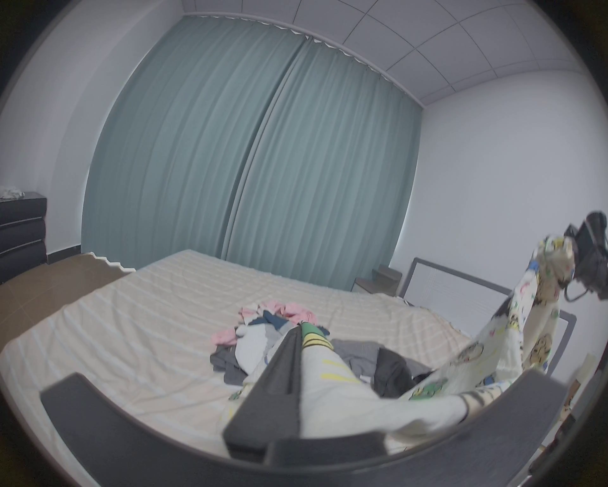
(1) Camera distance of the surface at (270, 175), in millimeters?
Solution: about 1242 mm
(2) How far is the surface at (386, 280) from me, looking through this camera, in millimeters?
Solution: about 1622 mm
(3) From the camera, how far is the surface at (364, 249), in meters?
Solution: about 1.637 m
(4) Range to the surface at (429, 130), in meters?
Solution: about 1.453 m
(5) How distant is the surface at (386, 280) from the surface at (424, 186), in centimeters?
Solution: about 111.3 cm
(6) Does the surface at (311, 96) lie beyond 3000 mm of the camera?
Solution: no
